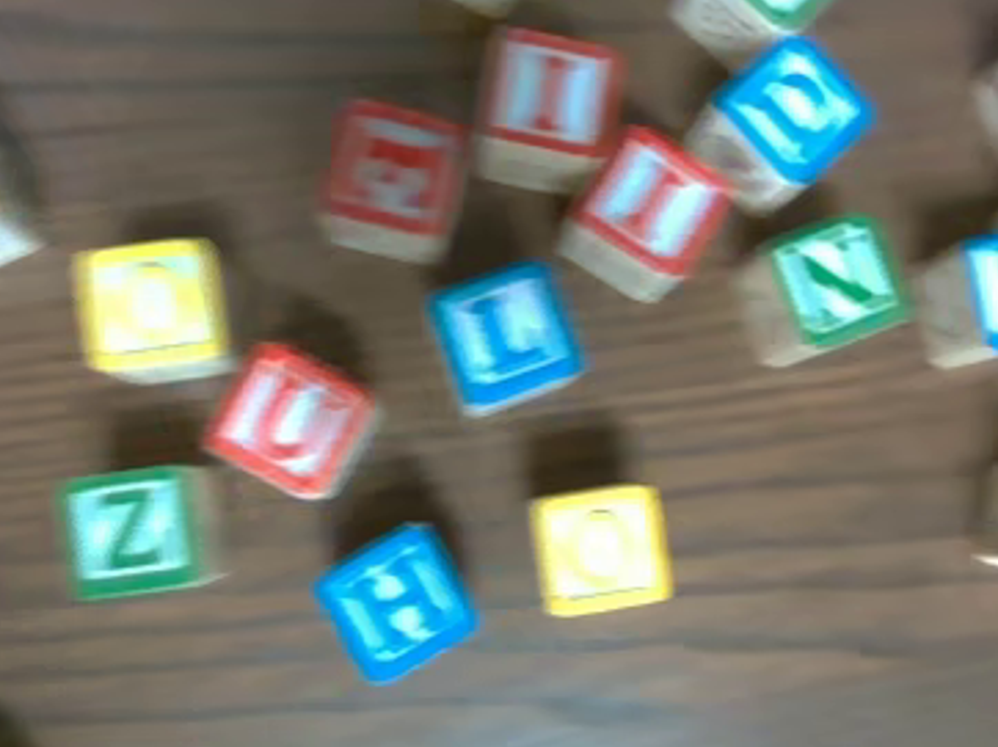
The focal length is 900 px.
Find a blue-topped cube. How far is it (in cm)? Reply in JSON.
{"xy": [503, 326], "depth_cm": 22.5}
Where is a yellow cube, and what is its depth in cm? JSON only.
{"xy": [596, 527], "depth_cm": 22.7}
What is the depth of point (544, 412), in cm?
25.7
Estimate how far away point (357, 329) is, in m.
0.252
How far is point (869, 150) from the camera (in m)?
0.265
